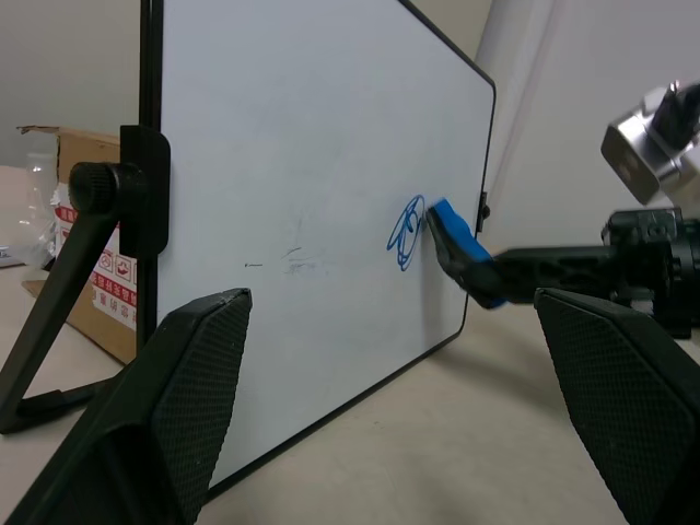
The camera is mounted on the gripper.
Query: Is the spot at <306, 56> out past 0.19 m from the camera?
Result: no
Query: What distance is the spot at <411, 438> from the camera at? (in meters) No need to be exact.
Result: Roughly 0.21 m.
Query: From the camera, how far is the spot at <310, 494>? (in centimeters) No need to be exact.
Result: It's 16 cm away.
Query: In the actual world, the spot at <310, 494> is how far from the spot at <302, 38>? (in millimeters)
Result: Close to 167 mm.
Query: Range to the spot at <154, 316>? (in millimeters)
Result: The depth is 118 mm.
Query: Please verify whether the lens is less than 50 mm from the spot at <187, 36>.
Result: no
